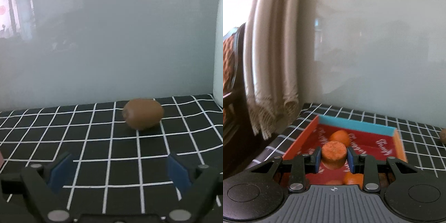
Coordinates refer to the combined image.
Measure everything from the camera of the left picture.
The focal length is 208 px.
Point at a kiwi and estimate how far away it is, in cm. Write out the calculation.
Position in the image: (143, 116)
Endpoints: (122, 114), (163, 114)
Size in the image = 163 - 122 = 41 px
Real size: about 6.1 cm
Depth = focal length * real size / size in the image = 208 * 6.1 / 41 = 30.9 cm
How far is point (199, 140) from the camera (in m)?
0.273
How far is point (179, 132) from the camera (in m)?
0.297
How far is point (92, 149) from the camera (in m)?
0.284
